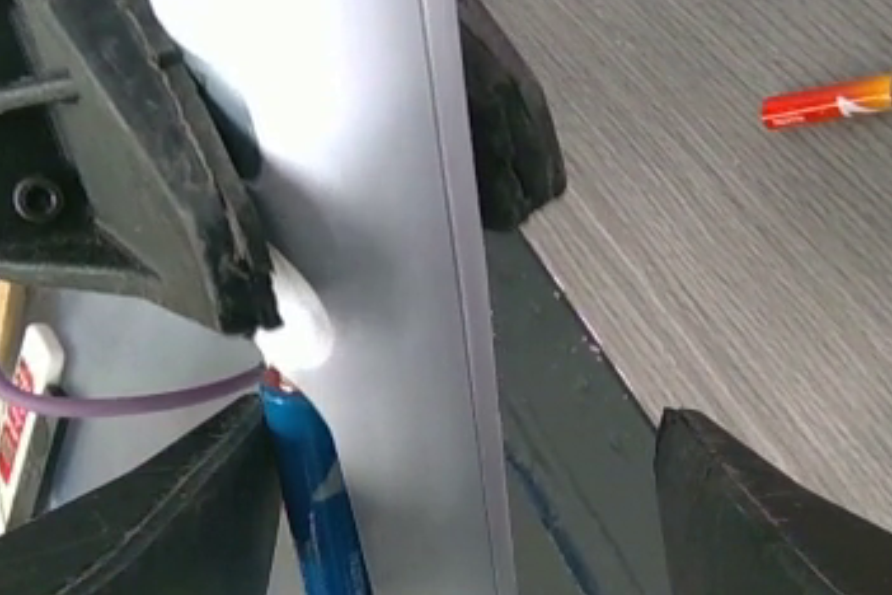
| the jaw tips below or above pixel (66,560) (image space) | above |
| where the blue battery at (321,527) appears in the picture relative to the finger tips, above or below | below |
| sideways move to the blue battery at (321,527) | 1.8 cm to the left |
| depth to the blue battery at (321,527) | 12.7 cm |
